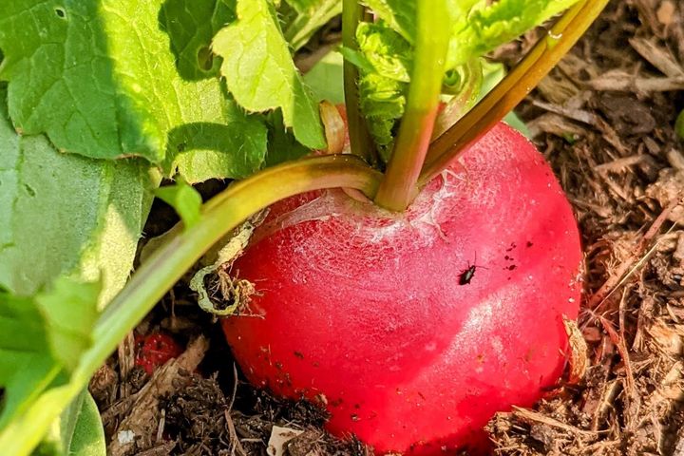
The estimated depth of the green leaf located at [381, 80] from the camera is 14.0 centimeters.
